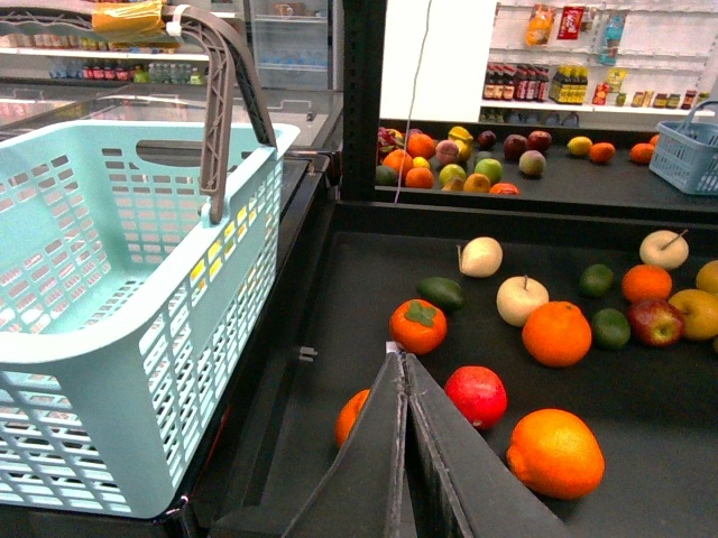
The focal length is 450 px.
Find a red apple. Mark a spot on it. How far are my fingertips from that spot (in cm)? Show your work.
Where the fingertips would meet: pixel (397, 367), depth ~ 10.2 cm
Red apple: pixel (656, 322), depth ~ 69.1 cm
Forward = object depth - fingertip depth = 69.1 - 10.2 = 58.9 cm
Right of the fingertips ~ 45.6 cm
Down from the fingertips ~ 5.5 cm
Distance = sqrt(forward**2 + right**2 + down**2) = sqrt(58.9**2 + 45.6**2 + 5.5**2) = 74.7 cm
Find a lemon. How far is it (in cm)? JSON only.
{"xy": [579, 146], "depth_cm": 155.8}
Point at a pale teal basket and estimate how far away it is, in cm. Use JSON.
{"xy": [120, 372], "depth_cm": 20.9}
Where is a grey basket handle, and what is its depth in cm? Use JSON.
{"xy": [36, 22], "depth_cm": 27.6}
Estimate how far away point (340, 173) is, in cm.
102.7
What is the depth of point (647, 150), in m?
1.51
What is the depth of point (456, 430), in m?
0.07
